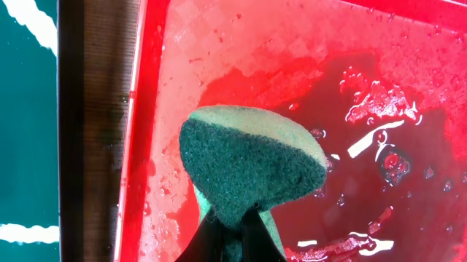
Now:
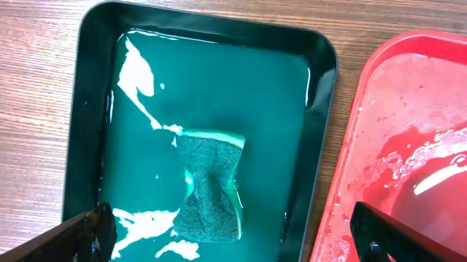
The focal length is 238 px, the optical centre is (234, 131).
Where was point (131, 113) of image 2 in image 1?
out of view
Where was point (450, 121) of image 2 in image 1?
[278, 59]
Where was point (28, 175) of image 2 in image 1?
out of view
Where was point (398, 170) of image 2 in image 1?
hidden
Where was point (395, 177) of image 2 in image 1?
hidden
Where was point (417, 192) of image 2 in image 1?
hidden
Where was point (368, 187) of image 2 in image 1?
hidden
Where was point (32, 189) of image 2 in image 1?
out of view
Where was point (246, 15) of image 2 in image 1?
out of view
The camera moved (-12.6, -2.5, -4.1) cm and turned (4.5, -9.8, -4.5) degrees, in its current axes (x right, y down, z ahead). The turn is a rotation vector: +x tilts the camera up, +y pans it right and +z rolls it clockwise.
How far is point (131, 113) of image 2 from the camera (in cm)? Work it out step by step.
Same point in image 1: out of view, so can't triangulate
Estimated depth ≈ 21.1 cm
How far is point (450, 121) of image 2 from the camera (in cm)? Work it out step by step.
Same point in image 1: (278, 59)
Lens distortion: small
Corrected for the turn = (278, 59) rotated by (-4.5, 9.8, 4.5) degrees = (326, 81)
Parallax in x = 326 - 450 = -124 px
Pixels from centre = 326 - 234 = 92 px
Depth = (focal length × move right - pixels from centre × move ahead) / parallax = (238 × (-12.6) - 92 × (-4.1)) / (-124) = (-2998.8 - (-377.2)) / (-124) = -2621.6 / (-124) = 21.1 cm
